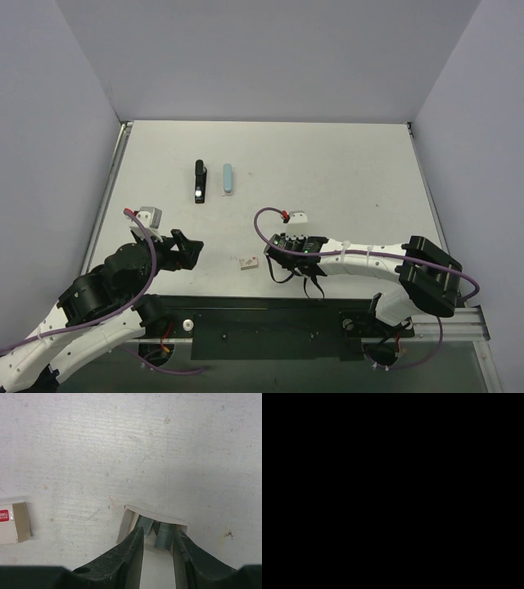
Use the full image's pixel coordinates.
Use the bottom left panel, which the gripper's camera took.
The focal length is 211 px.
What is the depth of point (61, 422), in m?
0.16
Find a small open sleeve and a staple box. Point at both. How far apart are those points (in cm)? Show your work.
Small open sleeve: at (152, 515), depth: about 17.1 cm
Staple box: at (8, 523), depth: about 15.4 cm
Gap in the image plane: about 10.6 cm
Depth gap = 17.1 - 15.4 = 1.7 cm
Distance = sqrt(gap in the image plane^2 + depth gap^2) = sqrt(10.6^2 + 1.7^2) = 10.7 cm
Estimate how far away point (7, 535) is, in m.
0.15
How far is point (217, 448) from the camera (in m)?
0.16
